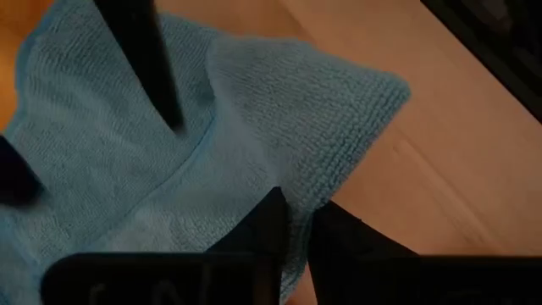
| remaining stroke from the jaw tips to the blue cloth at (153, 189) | 1.8 in |
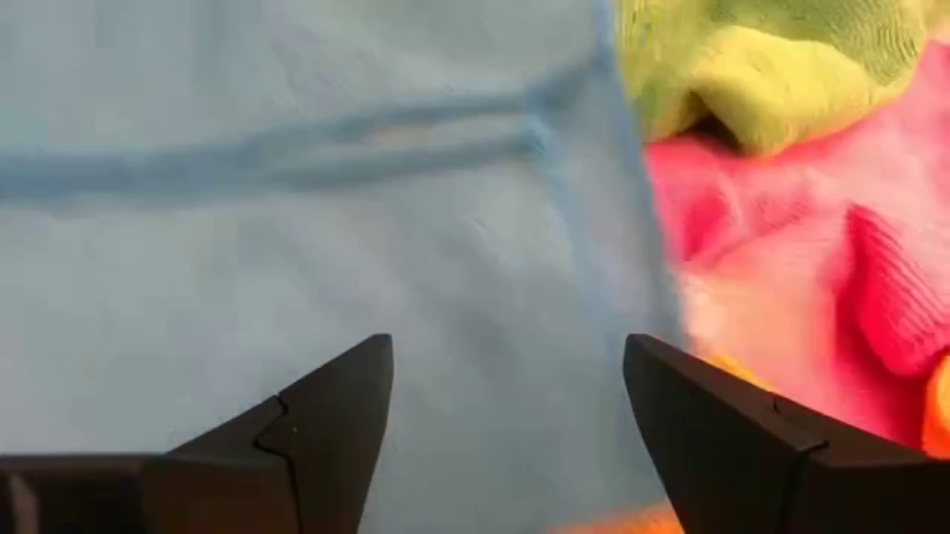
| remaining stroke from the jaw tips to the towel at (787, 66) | 2.7 in |
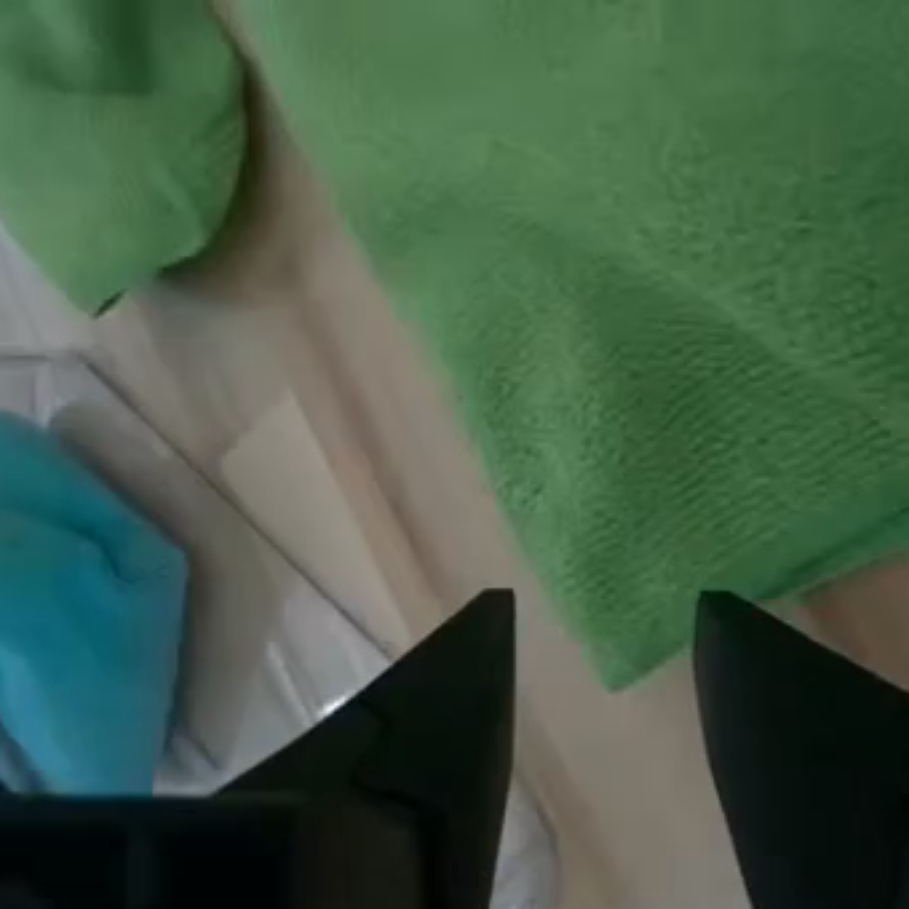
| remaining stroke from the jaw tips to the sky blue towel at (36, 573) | 4.4 in |
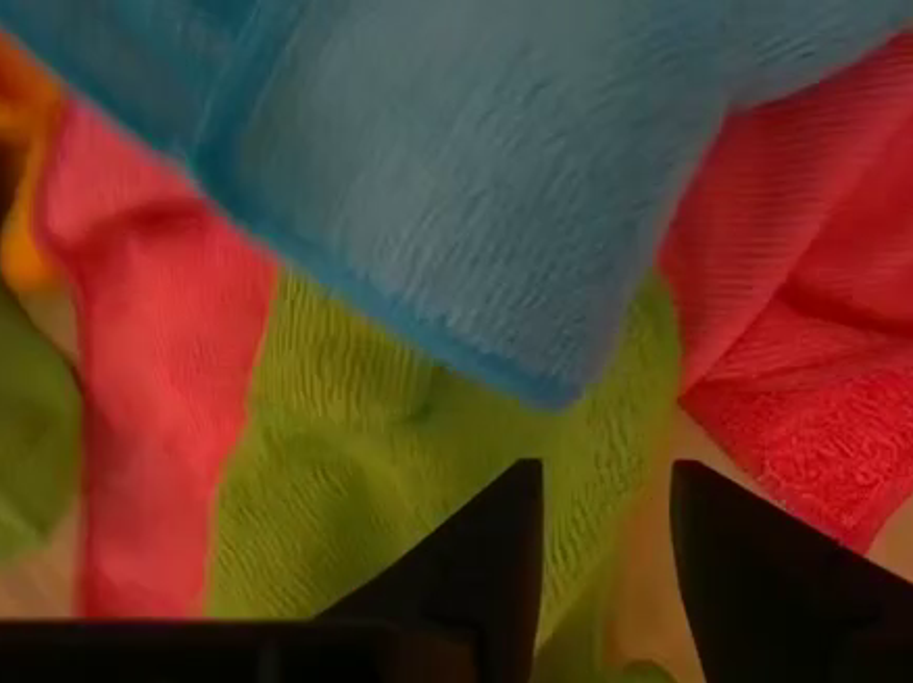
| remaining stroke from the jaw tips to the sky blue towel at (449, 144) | 0.3 in |
